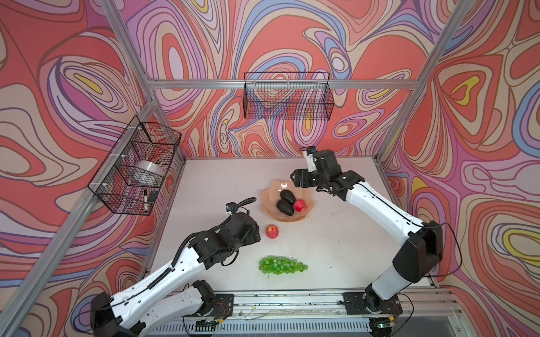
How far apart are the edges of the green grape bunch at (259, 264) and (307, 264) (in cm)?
19.5
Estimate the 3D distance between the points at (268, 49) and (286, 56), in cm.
7.8
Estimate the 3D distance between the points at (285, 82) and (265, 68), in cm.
10.8
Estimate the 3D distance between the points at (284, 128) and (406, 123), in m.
0.62
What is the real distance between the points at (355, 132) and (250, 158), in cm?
63.3
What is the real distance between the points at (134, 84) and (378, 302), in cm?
121.8
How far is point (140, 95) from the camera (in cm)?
88.8
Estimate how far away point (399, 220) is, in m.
0.48
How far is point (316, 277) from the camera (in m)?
0.82
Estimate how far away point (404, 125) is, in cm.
106.2
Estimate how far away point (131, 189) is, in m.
0.76
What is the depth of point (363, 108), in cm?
105.6
